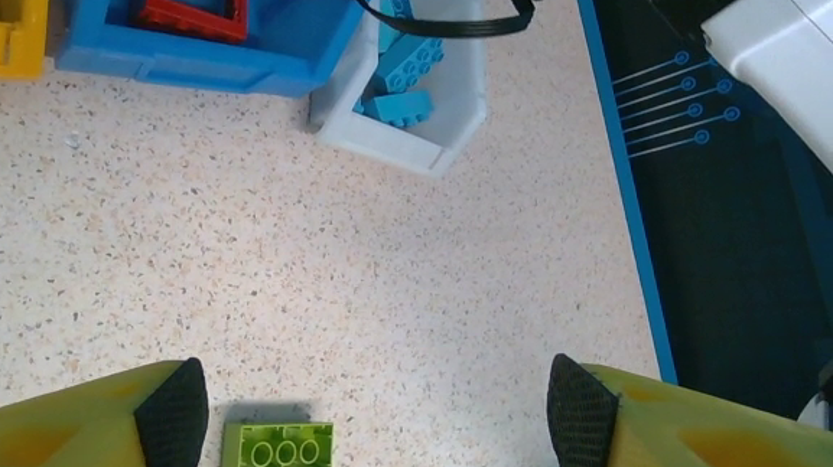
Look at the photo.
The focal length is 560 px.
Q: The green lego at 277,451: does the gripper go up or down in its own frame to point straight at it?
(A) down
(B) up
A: (A) down
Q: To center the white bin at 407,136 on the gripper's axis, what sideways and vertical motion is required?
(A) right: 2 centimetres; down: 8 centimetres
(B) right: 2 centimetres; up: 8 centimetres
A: (A) right: 2 centimetres; down: 8 centimetres
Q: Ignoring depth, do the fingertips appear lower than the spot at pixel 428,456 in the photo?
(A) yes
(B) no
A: (B) no
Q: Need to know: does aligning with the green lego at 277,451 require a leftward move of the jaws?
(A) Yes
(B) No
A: (A) Yes
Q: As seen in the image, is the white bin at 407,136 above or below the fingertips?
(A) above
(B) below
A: (A) above
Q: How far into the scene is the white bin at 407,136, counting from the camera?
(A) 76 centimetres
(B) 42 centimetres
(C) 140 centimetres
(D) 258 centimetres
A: (B) 42 centimetres
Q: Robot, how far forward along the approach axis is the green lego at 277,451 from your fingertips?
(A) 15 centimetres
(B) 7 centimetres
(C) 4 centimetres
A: (A) 15 centimetres
